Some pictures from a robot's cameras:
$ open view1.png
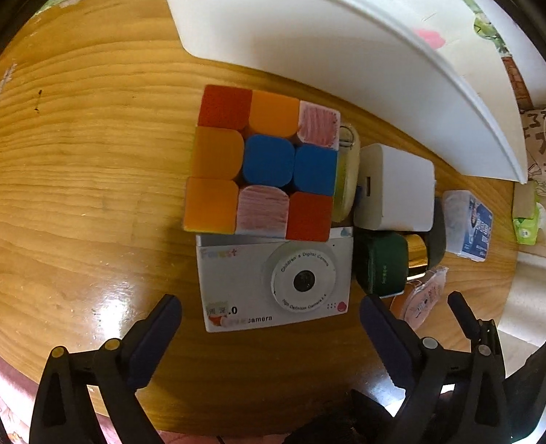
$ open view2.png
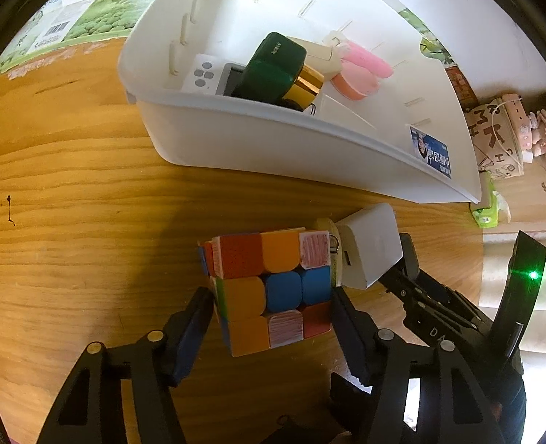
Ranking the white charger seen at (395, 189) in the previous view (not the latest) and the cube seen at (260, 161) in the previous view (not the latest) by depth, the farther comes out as the white charger.
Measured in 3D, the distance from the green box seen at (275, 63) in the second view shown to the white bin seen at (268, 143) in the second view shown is 5 cm.
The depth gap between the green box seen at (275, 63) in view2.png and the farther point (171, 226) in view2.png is 3 cm.
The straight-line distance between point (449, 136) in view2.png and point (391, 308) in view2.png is 22 cm.
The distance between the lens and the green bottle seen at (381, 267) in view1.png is 11 cm.
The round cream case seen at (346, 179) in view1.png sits 10 cm from the camera.
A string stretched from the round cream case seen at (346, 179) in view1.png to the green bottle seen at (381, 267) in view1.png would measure 6 cm.
